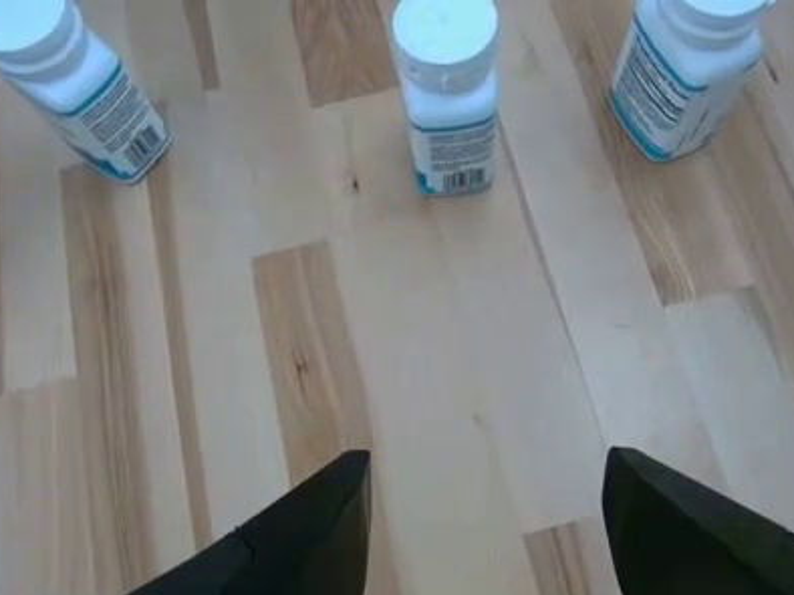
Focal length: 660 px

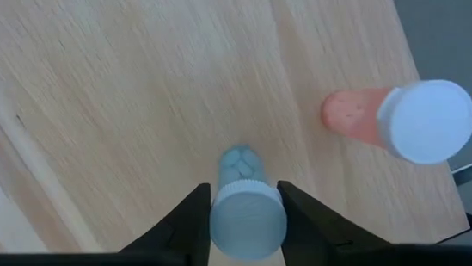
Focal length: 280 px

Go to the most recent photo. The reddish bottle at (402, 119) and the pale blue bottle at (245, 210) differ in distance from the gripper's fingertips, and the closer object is the pale blue bottle.
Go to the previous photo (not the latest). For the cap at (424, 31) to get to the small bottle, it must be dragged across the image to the left.
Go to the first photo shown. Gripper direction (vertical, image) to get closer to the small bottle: up.
